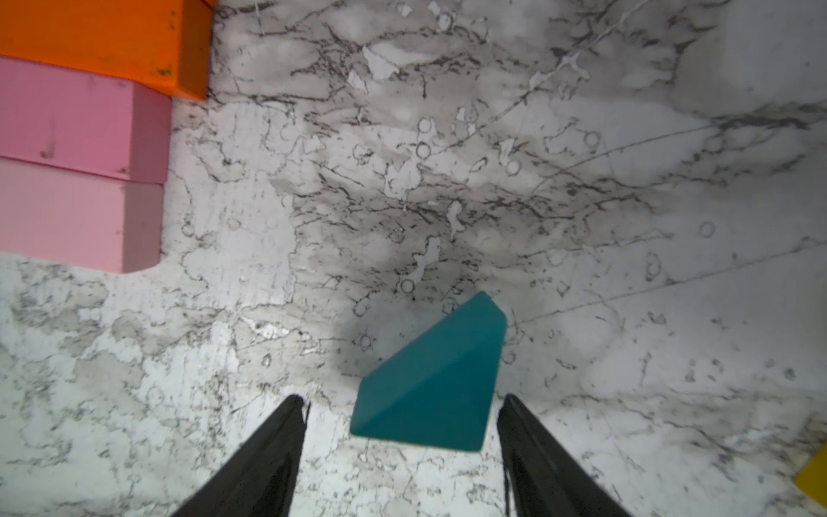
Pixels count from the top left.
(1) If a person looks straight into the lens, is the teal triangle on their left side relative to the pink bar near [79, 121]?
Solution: yes
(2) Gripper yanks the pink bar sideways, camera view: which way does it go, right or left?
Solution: right
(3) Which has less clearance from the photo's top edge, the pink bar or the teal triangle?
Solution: the pink bar
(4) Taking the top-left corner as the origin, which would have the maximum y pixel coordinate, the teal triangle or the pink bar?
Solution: the teal triangle
